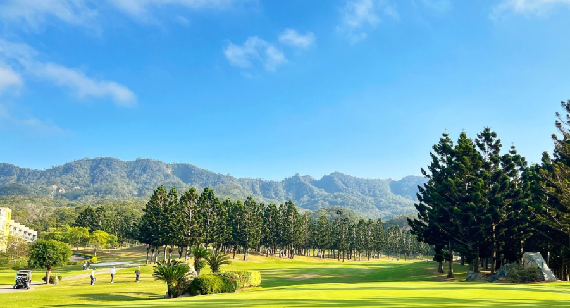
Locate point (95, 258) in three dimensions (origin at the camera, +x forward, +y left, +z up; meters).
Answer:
(79.39, 35.58, -19.88)

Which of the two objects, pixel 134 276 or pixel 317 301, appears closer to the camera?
pixel 317 301

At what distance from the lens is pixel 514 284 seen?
25.9m

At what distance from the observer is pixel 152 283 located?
3917 centimetres

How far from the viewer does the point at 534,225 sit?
37703 mm

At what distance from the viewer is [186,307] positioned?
1548 cm

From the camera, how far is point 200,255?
31.4 m

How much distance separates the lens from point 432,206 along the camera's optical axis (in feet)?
152

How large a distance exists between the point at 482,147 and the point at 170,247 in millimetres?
52253

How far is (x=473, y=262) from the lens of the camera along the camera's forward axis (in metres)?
44.7

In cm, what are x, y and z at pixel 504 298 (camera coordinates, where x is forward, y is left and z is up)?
(1625, -883, -583)

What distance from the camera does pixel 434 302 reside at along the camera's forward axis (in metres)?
14.6

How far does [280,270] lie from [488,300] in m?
50.8

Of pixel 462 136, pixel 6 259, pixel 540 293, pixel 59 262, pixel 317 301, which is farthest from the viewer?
pixel 6 259

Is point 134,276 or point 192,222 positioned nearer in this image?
point 134,276

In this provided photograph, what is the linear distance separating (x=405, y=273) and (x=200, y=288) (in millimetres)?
33261

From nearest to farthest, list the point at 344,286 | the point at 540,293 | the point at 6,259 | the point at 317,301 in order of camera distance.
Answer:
the point at 317,301 → the point at 540,293 → the point at 344,286 → the point at 6,259

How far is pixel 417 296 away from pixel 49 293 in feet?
77.9

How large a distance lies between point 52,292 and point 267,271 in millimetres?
36596

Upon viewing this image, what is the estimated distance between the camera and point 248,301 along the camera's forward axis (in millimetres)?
16997

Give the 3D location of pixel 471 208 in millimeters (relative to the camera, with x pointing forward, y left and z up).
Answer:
(39814, -18216, -5326)

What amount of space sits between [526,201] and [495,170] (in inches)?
182
